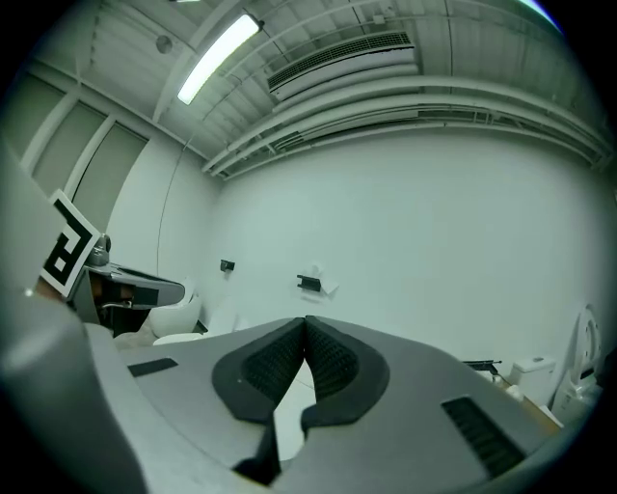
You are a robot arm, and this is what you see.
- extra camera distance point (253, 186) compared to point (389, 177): 0.85 metres.
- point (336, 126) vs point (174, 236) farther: Point (174, 236).
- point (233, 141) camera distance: 1.54 metres.
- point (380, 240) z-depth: 0.94 metres.
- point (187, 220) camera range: 1.92 metres.
